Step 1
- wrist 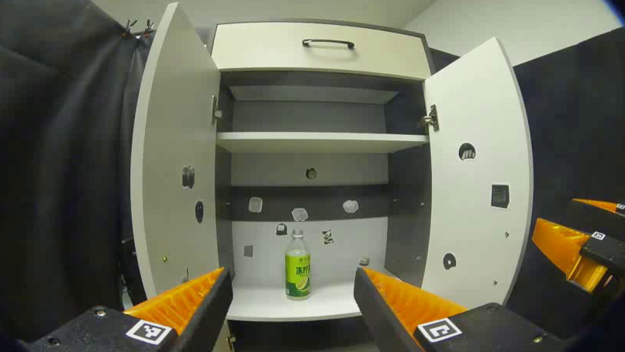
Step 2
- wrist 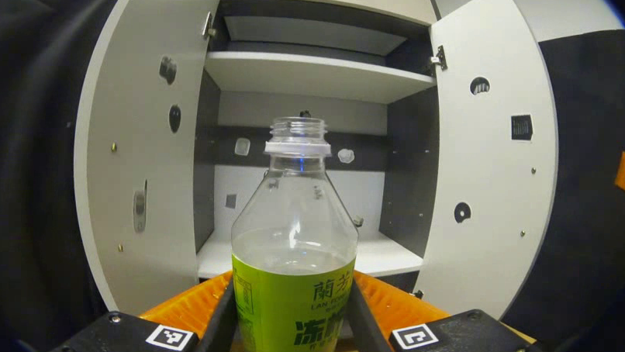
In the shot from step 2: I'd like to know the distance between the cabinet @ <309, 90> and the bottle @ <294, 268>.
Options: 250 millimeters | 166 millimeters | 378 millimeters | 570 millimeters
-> 570 millimeters
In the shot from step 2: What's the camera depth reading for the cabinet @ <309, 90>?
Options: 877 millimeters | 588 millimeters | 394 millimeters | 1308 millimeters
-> 588 millimeters
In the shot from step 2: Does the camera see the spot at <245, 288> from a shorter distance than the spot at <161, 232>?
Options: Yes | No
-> Yes
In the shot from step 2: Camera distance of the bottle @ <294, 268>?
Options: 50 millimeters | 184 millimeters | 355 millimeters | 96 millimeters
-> 96 millimeters
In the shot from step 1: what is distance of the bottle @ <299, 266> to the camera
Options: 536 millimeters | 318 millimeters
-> 536 millimeters
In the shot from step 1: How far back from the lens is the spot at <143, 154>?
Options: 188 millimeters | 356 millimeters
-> 188 millimeters
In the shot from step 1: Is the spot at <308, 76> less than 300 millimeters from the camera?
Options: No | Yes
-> No
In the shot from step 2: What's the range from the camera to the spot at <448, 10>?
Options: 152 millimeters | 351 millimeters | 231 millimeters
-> 351 millimeters
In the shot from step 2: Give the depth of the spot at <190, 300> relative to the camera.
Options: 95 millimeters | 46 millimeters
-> 95 millimeters
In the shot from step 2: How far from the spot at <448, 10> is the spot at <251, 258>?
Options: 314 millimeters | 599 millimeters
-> 599 millimeters
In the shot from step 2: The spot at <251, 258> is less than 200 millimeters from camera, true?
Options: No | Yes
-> Yes
